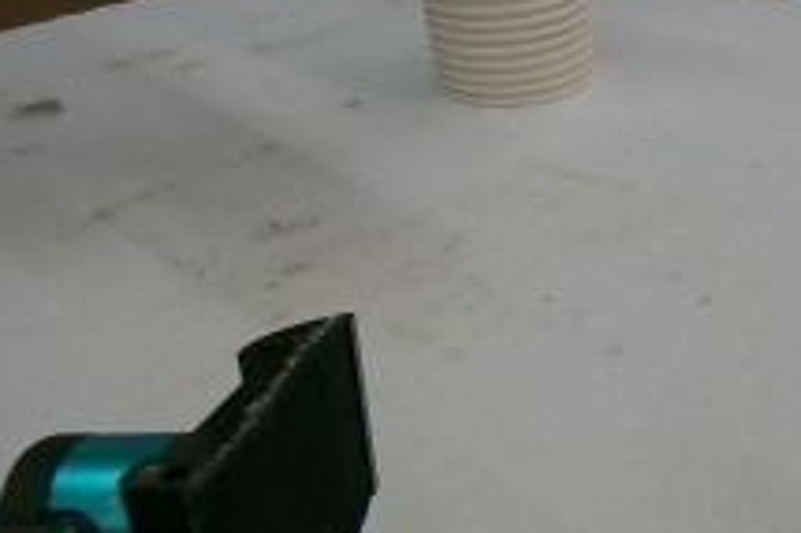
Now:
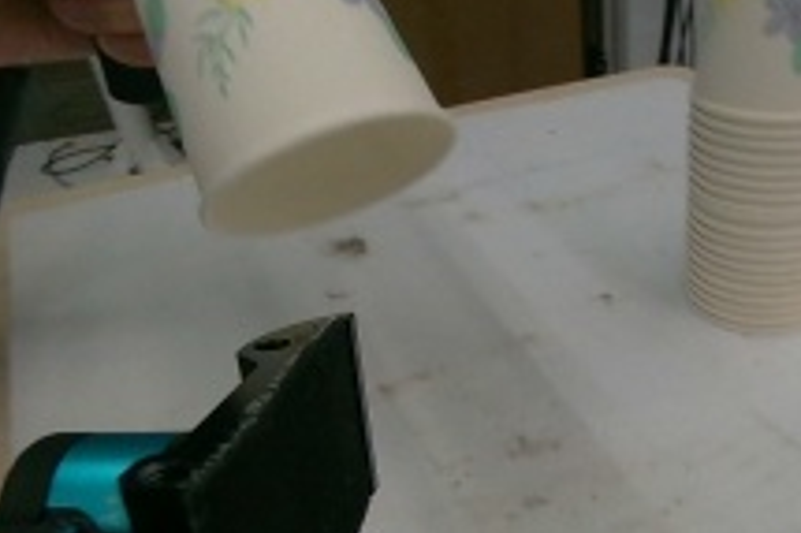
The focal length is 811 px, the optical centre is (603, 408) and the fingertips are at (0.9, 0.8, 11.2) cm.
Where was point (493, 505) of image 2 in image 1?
[248, 281]
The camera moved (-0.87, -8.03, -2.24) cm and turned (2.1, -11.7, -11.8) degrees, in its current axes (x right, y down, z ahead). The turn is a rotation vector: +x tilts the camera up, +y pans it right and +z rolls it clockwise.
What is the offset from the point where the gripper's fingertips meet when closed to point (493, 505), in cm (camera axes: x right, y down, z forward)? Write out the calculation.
Same point in image 1: (248, 281)
Lens distortion: small
With the camera's turn undone = (248, 281) rotated by (-2.1, 11.7, 11.8) degrees = (459, 269)
Parallax in y = 269 - 505 = -236 px
Pixels from centre = 269 - 408 = -139 px
Depth = (focal length * move down - pixels from centre * move ahead) / parallax = (811 * (-8.03) - (-139) * (-2.24)) / (-236) = (-6512.33 - 311.36) / (-236) = -6823.69 / (-236) = 28.9 cm
Right of the camera = (x - centre x) * depth / focal length = (493 - 603) * 28.9 / 811 = -3.9 cm
Down from the camera = (y - centre y) * depth / focal length = (505 - 408) * 28.9 / 811 = 3.5 cm
Offset = (right, down, depth) - fingertips = (-3.9, 3.5, 28.9) - (0.9, 0.8, 11.2) = (-4.8, 2.7, 17.7) cm
Would the fingertips close on that exact spot? no
